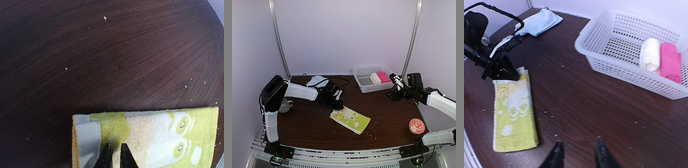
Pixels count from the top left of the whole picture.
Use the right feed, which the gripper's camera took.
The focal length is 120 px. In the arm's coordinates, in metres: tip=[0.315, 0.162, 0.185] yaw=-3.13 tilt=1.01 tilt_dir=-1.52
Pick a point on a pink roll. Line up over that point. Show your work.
Pink roll: at (671, 61)
Going straight down, the gripper lands at: (585, 151)
Error right in the picture ≈ 0.257 m
Error up in the picture ≈ 0.188 m
Picture right, in the arm's axes = (cos(yaw), sin(yaw)) = (cos(-3.13), sin(-3.13)) = (-1.000, -0.012)
Picture up, in the arm's axes = (-sin(yaw), cos(yaw)) = (0.012, -1.000)
Move = error right × picture right + error up × picture up = 0.257 × (-1.000, -0.012) + 0.188 × (0.012, -1.000) = (-0.255, -0.191) m
New position = tip + move = (0.315, 0.162) + (-0.255, -0.191) = (0.060, -0.029) m
Length of the move = √((-0.255)² + (-0.191)²) = 0.319 m
Lined up to begin with (within 0.02 m)? 0.319 ≥ 0.02, so no
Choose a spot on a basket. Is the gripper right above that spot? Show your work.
Basket: at (622, 72)
Going straight down, the gripper lands at: (585, 151)
Error right in the picture ≈ 0.096 m
Error up in the picture ≈ 0.163 m
Picture right, in the arm's axes = (cos(yaw), sin(yaw)) = (cos(-3.13), sin(-3.13)) = (-1.000, -0.012)
Picture up, in the arm's axes = (-sin(yaw), cos(yaw)) = (0.012, -1.000)
Move = error right × picture right + error up × picture up = 0.096 × (-1.000, -0.012) + 0.163 × (0.012, -1.000) = (-0.094, -0.164) m
New position = tip + move = (0.315, 0.162) + (-0.094, -0.164) = (0.221, -0.002) m
Length of the move = √((-0.094)² + (-0.164)²) = 0.189 m
Lined up (within 0.02 m)? 0.189 ≥ 0.02, so no
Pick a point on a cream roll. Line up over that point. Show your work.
Cream roll: at (650, 54)
Going straight down, the gripper lands at: (585, 151)
Error right in the picture ≈ 0.200 m
Error up in the picture ≈ 0.221 m
Picture right, in the arm's axes = (cos(yaw), sin(yaw)) = (cos(-3.13), sin(-3.13)) = (-1.000, -0.012)
Picture up, in the arm's axes = (-sin(yaw), cos(yaw)) = (0.012, -1.000)
Move = error right × picture right + error up × picture up = 0.200 × (-1.000, -0.012) + 0.221 × (0.012, -1.000) = (-0.197, -0.223) m
New position = tip + move = (0.315, 0.162) + (-0.197, -0.223) = (0.118, -0.061) m
Length of the move = √((-0.197)² + (-0.223)²) = 0.298 m
Lined up to begin with (within 0.02 m)? 0.298 ≥ 0.02, so no
